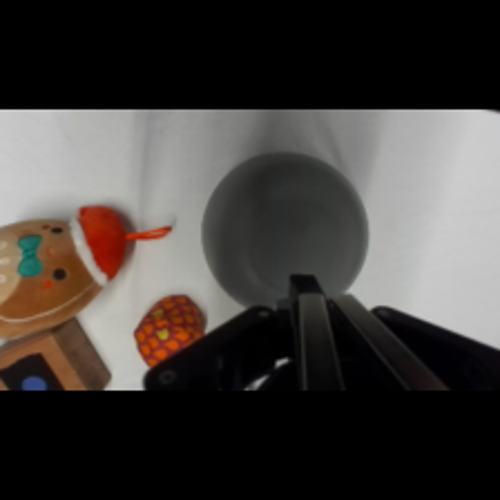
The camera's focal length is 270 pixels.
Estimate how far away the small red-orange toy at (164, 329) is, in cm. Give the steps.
Real size ≈ 6.3 cm
Edges: (140, 344), (197, 310)
Apparent size = √((197 - 140)² + (344 - 310)²) = 66 px
Depth = focal length · real size / apparent size = 270 · 6.3 / 66 = 25.8 cm
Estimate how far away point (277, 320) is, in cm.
11.3
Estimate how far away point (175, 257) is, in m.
0.287
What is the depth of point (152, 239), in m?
0.282
